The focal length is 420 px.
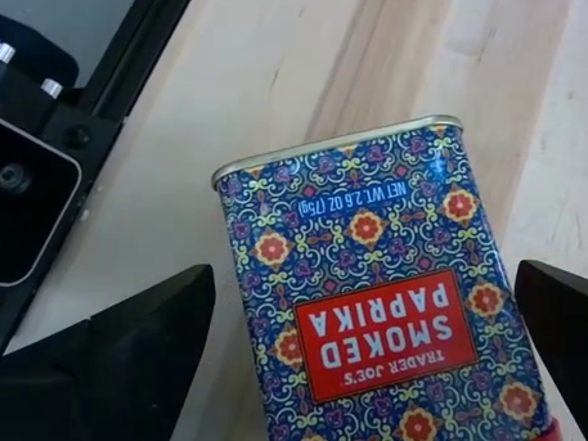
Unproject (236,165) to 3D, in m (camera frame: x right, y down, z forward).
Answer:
(-0.014, -0.013, 0.102)

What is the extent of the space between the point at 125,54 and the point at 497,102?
0.141m

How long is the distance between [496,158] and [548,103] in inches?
1.19

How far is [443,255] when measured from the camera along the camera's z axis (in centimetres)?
9.4

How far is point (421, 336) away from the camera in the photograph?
0.091m

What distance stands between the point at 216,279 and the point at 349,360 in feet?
0.218

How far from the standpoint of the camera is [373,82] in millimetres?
154

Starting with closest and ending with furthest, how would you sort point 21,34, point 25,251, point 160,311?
point 160,311 → point 25,251 → point 21,34

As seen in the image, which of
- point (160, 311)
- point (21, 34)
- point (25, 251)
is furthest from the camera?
point (21, 34)

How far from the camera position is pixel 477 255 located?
3.68 inches

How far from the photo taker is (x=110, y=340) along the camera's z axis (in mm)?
70

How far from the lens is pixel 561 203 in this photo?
0.137 metres

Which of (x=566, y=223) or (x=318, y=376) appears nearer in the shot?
(x=318, y=376)

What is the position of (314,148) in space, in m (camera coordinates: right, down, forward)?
(0.005, -0.017, 0.100)

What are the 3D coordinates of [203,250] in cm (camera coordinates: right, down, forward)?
(-3.0, 1.0, 14.8)

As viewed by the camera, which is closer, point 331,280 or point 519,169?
point 331,280

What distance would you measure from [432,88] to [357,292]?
0.094 m

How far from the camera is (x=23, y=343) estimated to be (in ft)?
0.488

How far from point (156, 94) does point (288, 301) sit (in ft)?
0.347

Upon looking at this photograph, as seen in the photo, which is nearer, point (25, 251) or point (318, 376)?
point (318, 376)

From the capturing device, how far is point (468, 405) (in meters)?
0.087

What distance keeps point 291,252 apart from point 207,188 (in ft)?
0.213

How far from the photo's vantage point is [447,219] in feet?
0.313
